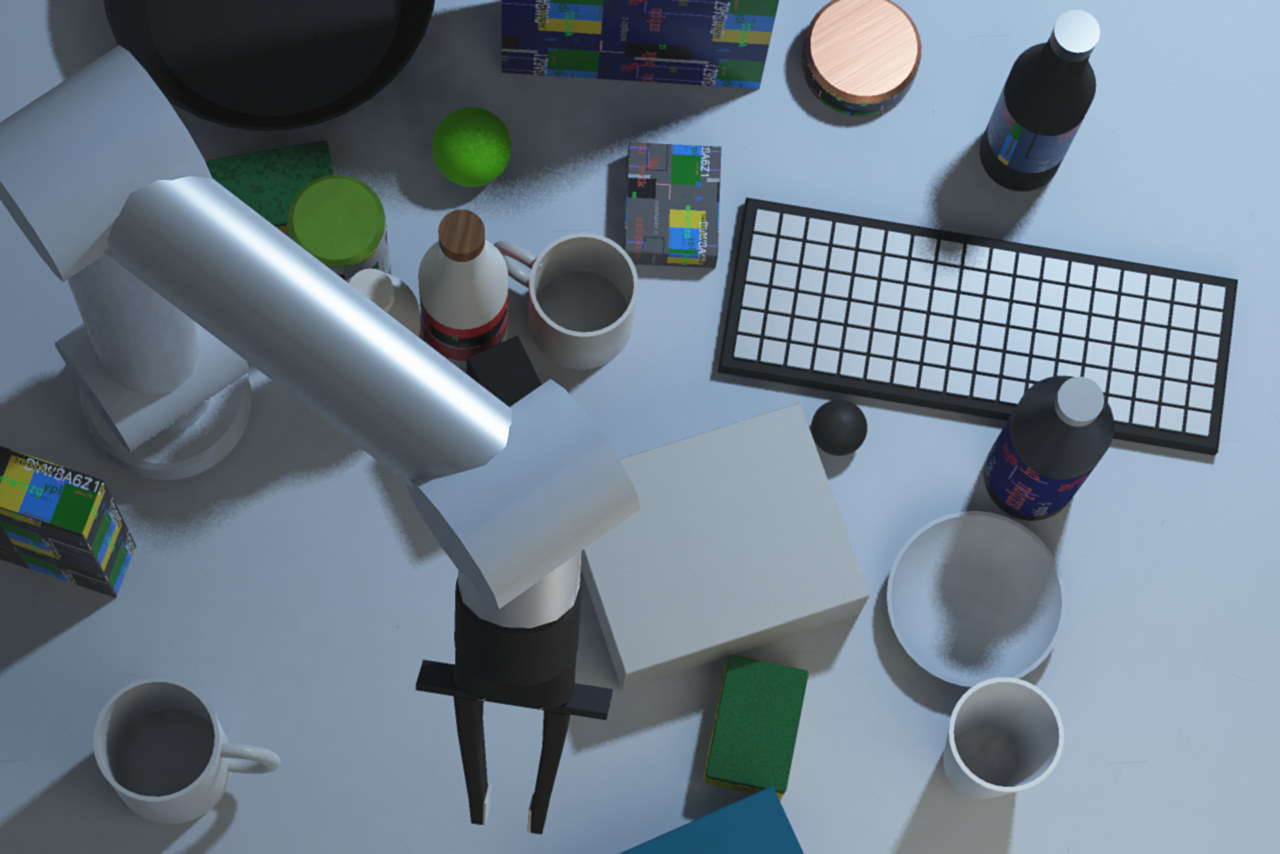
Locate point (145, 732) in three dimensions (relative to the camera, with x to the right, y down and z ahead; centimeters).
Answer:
(-33.7, 20.8, 214.4)

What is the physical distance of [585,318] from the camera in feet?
7.335

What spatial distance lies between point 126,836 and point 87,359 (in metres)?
0.329

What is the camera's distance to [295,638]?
2.170m

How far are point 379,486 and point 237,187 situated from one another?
237mm

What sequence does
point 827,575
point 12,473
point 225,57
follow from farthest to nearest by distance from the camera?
1. point 225,57
2. point 827,575
3. point 12,473

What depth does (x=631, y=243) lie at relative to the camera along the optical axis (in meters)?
2.227

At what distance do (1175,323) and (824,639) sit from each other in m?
0.341

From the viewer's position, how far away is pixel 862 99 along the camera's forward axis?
2258 millimetres

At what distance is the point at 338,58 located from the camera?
227.9 centimetres

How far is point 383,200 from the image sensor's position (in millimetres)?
2256

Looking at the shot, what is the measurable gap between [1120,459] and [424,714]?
52.3cm

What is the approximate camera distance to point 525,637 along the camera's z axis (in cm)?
175.8

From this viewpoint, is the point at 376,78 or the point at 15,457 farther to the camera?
the point at 376,78

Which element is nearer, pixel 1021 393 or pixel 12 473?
pixel 12 473

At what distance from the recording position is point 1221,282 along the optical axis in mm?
2253

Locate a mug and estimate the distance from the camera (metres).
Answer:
(170, 751), 2.142 metres

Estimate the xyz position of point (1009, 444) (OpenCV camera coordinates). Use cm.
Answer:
(24.8, 1.2, 211.5)
